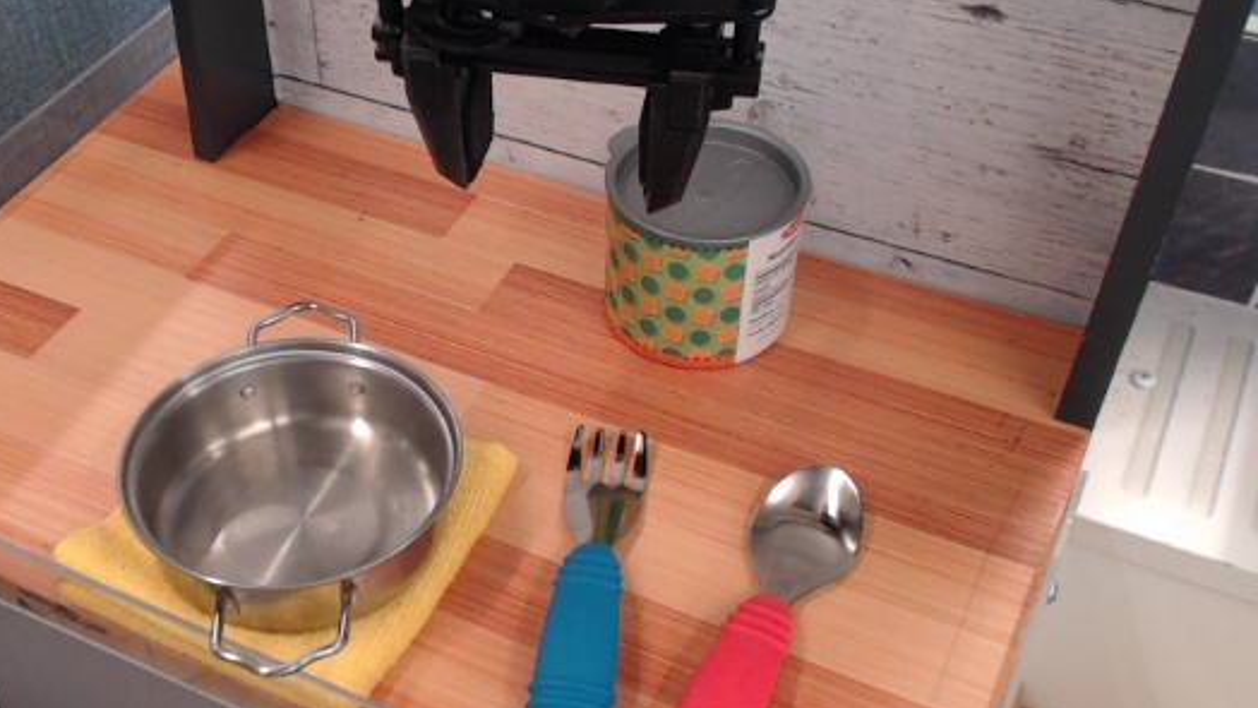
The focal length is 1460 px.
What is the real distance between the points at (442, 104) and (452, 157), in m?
0.02
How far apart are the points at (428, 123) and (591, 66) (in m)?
0.05
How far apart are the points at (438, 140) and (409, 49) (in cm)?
3.1
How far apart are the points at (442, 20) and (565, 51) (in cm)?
3.2
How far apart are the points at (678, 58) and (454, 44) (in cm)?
5.8
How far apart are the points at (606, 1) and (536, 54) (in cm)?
3.1
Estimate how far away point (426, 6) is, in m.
0.38
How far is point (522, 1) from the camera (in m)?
0.35
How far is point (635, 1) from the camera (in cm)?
35.5
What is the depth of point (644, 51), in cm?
37.1
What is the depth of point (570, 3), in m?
0.35
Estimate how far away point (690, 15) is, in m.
0.35
